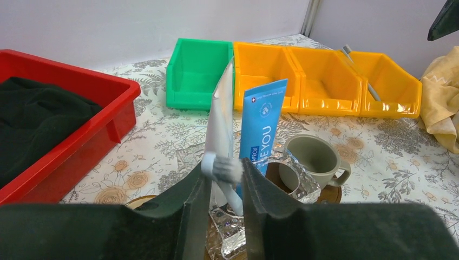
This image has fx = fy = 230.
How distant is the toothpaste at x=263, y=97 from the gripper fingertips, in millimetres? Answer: approx. 67 millimeters
